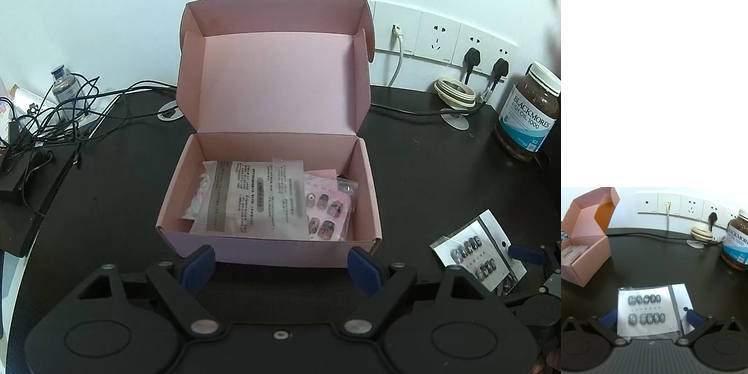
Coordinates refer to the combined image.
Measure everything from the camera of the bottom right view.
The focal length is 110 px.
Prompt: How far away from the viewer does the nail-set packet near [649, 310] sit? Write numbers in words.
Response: One hundred fifty-three millimetres

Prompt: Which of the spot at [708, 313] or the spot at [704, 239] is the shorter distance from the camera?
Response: The spot at [708, 313]

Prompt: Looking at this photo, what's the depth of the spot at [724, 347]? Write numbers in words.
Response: Forty millimetres

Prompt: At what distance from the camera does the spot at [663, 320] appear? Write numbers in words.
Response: One hundred forty-three millimetres

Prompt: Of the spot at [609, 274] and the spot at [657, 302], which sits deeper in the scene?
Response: The spot at [609, 274]

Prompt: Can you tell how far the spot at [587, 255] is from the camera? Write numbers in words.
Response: One hundred seventy millimetres

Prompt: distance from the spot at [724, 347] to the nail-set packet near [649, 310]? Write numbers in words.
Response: One hundred twenty-three millimetres

